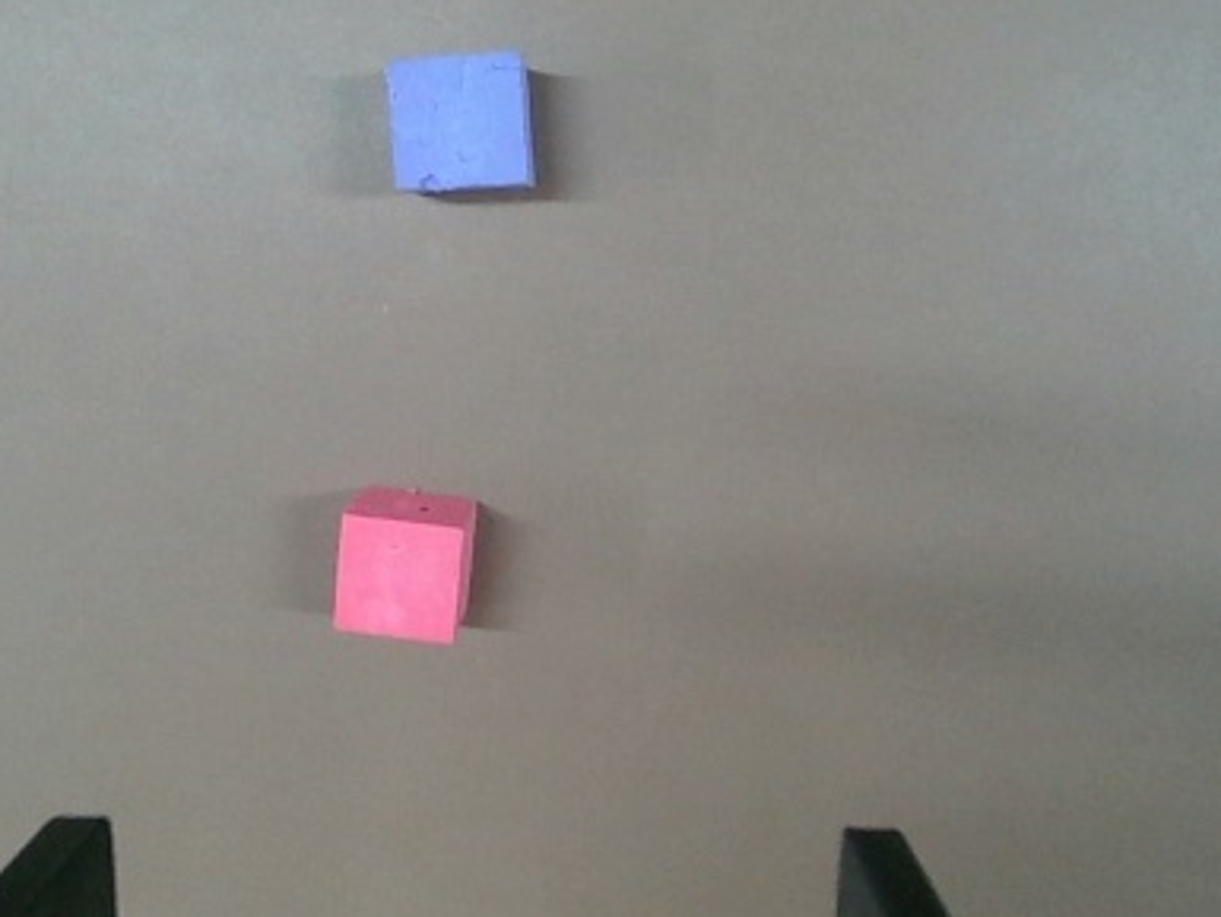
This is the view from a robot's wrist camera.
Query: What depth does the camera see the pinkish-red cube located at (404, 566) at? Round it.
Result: 60 centimetres
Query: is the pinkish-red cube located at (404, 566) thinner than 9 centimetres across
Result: Yes
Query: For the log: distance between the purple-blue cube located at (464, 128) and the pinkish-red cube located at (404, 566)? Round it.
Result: 21 centimetres
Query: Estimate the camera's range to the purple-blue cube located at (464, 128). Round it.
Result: 56 centimetres
